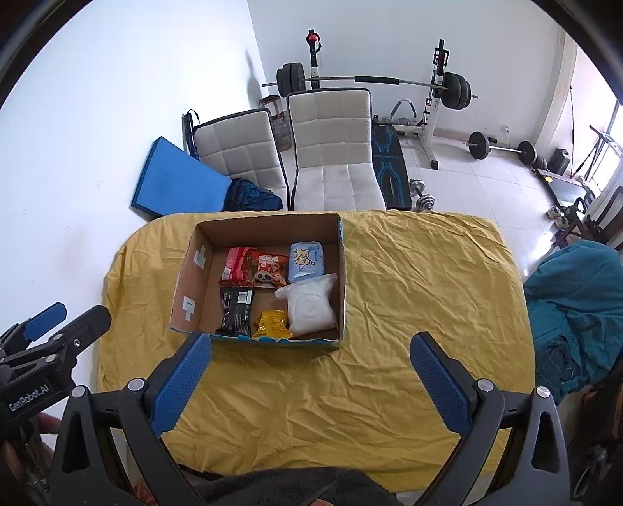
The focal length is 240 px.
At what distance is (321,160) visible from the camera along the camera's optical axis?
114.7 cm

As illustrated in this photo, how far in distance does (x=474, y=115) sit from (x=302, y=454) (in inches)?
108.11

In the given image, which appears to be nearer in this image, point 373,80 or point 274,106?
point 373,80

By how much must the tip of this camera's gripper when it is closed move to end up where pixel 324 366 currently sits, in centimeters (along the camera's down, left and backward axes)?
(16.0, -2.7, -29.9)

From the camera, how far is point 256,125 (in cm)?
86.1

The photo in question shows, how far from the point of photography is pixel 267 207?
1.019 m

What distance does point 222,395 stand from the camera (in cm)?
41.5

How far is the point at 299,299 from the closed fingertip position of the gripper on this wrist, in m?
0.312

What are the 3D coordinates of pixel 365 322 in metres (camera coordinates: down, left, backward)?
(0.120, -0.114, -0.467)

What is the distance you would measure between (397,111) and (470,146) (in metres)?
0.807

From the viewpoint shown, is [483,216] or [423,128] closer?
[483,216]

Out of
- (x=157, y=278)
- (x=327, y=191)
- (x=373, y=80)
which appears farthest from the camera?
(x=373, y=80)

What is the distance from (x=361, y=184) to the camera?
1.077 meters

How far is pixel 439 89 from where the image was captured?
126.8 centimetres

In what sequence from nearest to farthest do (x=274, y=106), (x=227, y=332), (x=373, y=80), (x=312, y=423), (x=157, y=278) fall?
1. (x=312, y=423)
2. (x=227, y=332)
3. (x=157, y=278)
4. (x=373, y=80)
5. (x=274, y=106)

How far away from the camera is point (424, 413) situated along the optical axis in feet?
1.168

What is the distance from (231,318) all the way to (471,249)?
590 millimetres

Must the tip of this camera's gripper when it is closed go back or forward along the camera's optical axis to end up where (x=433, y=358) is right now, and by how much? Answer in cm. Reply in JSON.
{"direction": "back", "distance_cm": 4.6}

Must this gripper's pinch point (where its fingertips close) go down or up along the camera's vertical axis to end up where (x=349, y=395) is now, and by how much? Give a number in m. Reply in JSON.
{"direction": "down", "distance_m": 0.210}

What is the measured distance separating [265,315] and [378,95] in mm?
2076

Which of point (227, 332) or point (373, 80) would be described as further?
point (373, 80)

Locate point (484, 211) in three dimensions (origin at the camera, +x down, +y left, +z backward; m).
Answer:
(-0.397, -1.328, -1.431)

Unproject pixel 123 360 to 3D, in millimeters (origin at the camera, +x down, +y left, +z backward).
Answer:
(253, 484, -446)

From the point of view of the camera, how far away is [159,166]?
0.679 meters

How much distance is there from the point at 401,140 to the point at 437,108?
0.525 meters

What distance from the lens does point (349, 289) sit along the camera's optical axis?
19.86 inches

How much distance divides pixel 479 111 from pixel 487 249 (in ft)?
7.040
